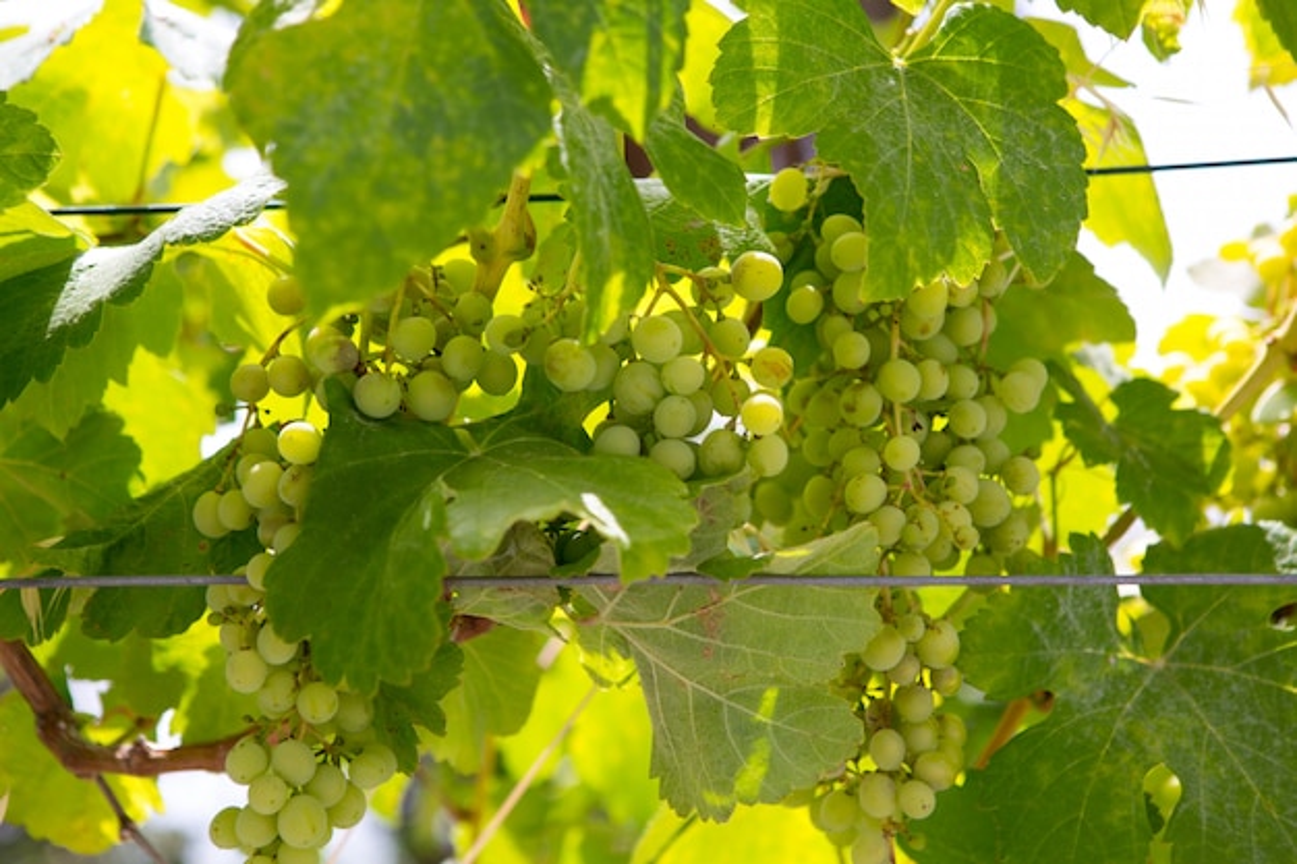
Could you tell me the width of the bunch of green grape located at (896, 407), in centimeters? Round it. approximately 10 cm
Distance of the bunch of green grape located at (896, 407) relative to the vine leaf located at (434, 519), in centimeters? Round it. approximately 18 cm
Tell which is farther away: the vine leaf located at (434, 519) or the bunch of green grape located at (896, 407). the bunch of green grape
